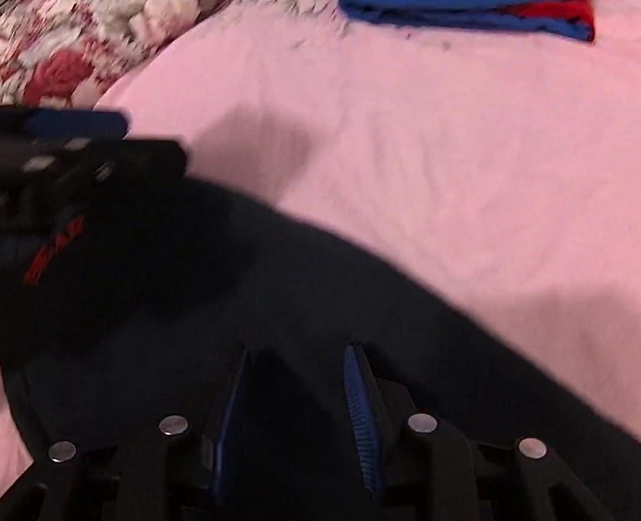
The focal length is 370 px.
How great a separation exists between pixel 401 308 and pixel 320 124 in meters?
0.13

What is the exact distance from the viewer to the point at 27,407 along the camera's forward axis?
13.6 centimetres

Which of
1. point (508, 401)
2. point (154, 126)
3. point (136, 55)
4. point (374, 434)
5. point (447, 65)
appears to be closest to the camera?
point (374, 434)

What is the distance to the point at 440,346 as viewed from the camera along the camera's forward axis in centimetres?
12.3

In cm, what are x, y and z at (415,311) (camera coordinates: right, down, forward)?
(3.5, 1.9, 13.2)

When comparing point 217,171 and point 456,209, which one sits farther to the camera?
point 217,171

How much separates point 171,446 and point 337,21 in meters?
0.32

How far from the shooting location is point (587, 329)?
0.12 m

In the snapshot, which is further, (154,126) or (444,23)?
(154,126)

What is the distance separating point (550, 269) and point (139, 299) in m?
0.18

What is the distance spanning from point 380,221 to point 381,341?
0.06 meters

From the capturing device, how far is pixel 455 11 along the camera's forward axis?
214mm

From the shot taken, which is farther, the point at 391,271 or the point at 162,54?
the point at 162,54

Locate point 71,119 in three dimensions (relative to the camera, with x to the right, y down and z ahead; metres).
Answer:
(-0.127, -0.074, 0.150)

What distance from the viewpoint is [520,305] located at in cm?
13.0

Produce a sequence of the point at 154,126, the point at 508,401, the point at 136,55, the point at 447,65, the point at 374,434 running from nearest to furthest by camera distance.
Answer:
the point at 374,434
the point at 508,401
the point at 447,65
the point at 154,126
the point at 136,55

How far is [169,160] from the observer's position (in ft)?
0.41

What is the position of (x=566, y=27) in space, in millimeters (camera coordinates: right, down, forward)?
(178, -163, 182)

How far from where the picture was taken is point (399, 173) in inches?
6.93

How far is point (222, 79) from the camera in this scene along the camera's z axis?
0.27 meters

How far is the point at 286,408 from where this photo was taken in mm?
126

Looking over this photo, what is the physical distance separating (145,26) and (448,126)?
348 millimetres

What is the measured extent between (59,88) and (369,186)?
0.34 meters
